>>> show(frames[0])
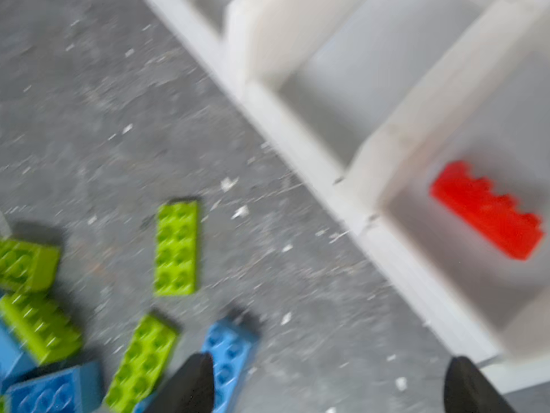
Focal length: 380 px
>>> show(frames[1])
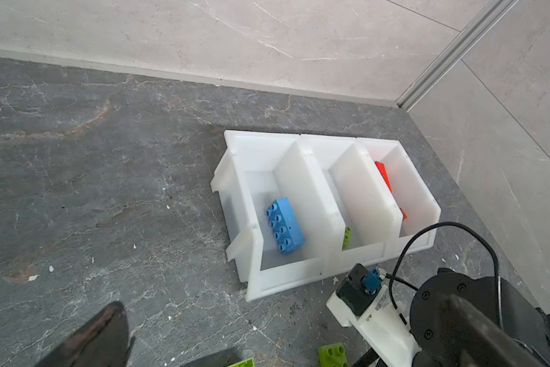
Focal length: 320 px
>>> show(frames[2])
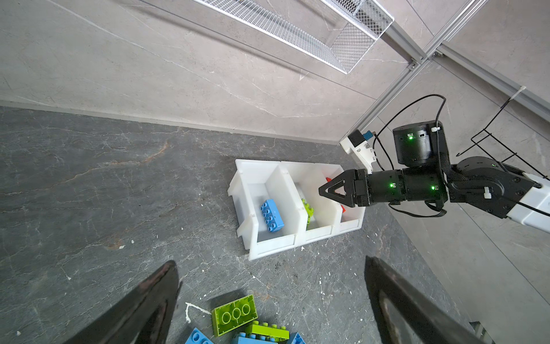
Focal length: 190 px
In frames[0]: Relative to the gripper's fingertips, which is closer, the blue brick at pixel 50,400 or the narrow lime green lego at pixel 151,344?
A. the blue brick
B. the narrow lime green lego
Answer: B
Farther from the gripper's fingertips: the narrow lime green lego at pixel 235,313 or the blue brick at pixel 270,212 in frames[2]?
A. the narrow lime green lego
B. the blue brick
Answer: B
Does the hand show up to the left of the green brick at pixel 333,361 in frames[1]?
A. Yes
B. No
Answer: A
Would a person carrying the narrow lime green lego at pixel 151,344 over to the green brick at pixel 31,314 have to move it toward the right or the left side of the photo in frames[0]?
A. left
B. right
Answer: A
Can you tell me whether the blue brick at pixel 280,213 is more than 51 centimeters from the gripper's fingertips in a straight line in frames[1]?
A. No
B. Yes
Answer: A
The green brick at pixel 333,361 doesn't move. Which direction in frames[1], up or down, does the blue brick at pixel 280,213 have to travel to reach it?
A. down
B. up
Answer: A
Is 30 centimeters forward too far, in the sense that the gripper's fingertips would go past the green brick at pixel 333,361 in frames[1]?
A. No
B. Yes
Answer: B
